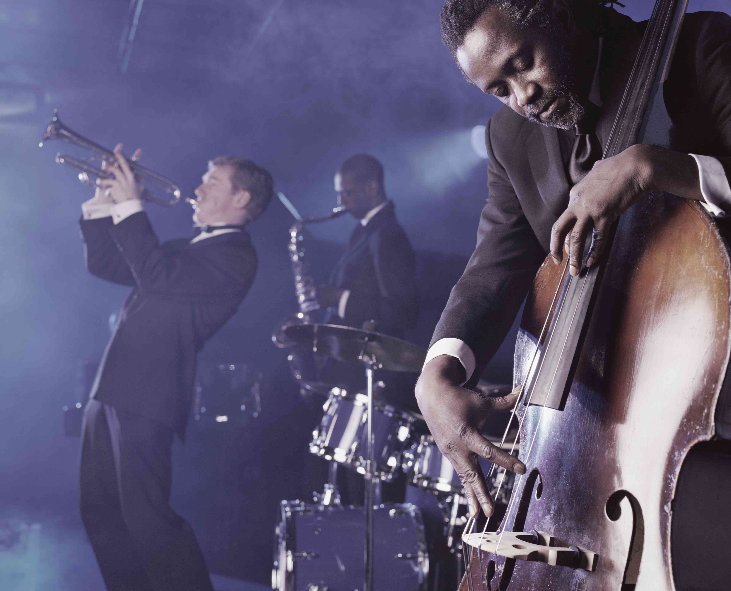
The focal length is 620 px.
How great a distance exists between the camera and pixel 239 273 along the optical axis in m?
4.16

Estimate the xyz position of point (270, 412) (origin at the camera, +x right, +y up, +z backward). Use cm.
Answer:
(-63, -78, -407)

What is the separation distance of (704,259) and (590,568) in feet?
1.24

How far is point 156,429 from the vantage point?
3.79 m

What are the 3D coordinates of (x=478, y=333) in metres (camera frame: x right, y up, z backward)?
(0.20, -0.07, -1.11)

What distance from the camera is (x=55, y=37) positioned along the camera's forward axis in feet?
14.0

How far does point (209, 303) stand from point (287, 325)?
66 cm

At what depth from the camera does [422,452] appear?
337 cm

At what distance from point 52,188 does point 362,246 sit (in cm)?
211

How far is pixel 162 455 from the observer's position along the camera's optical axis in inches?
149

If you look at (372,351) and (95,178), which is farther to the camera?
(95,178)

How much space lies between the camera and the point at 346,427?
3.40 m

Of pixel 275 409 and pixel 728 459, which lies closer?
pixel 728 459

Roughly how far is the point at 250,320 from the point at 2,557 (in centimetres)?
205

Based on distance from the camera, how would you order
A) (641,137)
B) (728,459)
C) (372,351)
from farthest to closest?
(372,351), (641,137), (728,459)

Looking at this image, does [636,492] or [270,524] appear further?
[270,524]

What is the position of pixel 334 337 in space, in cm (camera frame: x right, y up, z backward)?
(-16, -21, -315)

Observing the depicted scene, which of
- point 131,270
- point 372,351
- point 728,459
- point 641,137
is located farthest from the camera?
point 131,270

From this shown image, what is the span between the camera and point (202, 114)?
4.37 meters

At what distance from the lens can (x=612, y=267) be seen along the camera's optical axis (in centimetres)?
85

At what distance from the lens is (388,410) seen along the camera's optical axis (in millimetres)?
3443

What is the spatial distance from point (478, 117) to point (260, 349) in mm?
2403

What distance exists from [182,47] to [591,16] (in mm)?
3924
